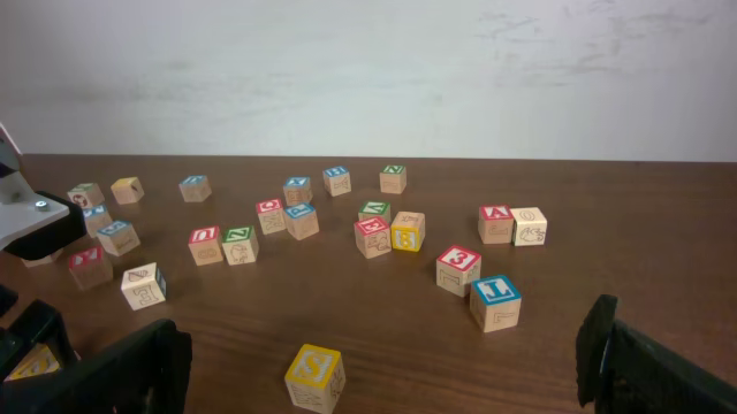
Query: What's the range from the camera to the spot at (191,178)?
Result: 566 millimeters
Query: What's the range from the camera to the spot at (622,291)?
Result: 328 millimeters
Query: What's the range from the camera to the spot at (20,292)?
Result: 410 millimeters
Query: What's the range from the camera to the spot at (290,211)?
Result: 449 millimeters
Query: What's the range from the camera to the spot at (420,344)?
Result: 300 millimeters
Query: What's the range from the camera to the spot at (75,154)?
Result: 836 millimeters
